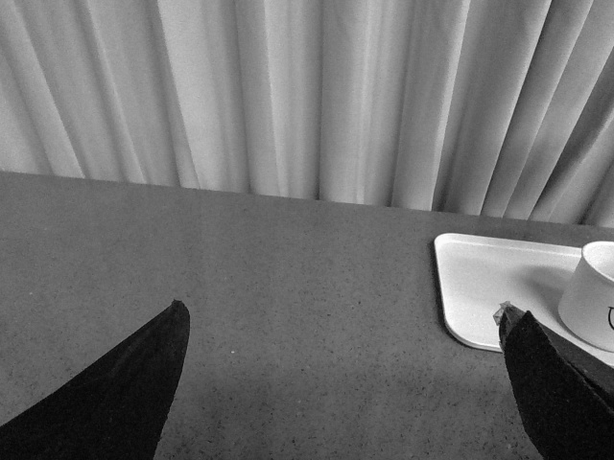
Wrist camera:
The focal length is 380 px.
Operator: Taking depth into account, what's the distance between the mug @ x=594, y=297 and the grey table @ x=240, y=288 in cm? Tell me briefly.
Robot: The mug @ x=594, y=297 and the grey table @ x=240, y=288 are 38.6 centimeters apart.
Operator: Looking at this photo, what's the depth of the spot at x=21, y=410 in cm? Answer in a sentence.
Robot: From the viewpoint of this photo, the spot at x=21, y=410 is 33.1 centimeters away.
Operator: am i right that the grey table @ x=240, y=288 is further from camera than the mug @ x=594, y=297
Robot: yes
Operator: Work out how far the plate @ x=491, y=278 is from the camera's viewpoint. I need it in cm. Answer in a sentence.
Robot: Seen from the camera, the plate @ x=491, y=278 lies at a depth of 50.9 centimeters.
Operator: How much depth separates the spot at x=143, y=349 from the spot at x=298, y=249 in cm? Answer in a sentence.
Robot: The spot at x=298, y=249 sits deeper in the scene than the spot at x=143, y=349, by 48.5 centimeters.
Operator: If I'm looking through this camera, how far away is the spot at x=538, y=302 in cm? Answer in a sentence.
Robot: The estimated depth of the spot at x=538, y=302 from the camera is 46.9 centimeters.
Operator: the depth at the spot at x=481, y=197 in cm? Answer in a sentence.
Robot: From where the picture was taken, the spot at x=481, y=197 is about 64.0 centimeters away.
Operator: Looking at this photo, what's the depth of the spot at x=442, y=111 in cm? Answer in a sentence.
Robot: The picture puts the spot at x=442, y=111 at a depth of 56.8 centimeters.
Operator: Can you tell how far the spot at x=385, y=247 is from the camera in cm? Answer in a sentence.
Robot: The spot at x=385, y=247 has a depth from the camera of 57.3 centimeters.
